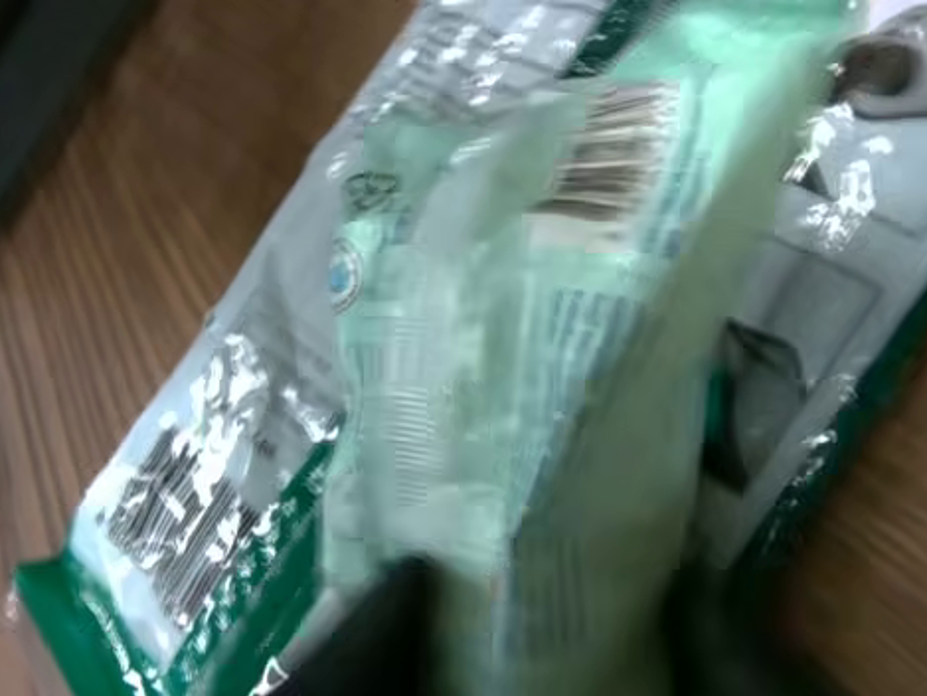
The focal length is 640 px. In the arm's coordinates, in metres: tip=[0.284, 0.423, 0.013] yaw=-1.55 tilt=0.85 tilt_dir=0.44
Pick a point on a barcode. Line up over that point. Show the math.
Barcode: pixel (607, 176)
Going straight down, the gripper lands at: (545, 589)
Offset right in the image: about 0.021 m
Offset up in the image: about 0.048 m
Image right, in the arm's axes = (cos(yaw), sin(yaw)) = (cos(-1.55), sin(-1.55)) = (0.021, -1.000)
Image up, in the arm's axes = (-sin(yaw), cos(yaw)) = (1.000, 0.021)
Move = offset right * image right + offset up * image up = 0.021 * (0.021, -1.000) + 0.048 * (1.000, 0.021) = (0.048, -0.020) m
Target = tip + move = (0.284, 0.423) + (0.048, -0.020) = (0.332, 0.403) m
Length of the move = sqrt(0.048^2 + (-0.020)^2) = 0.052 m
Lined up to begin with (within 0.02 m)? 0.052 >= 0.02, so no
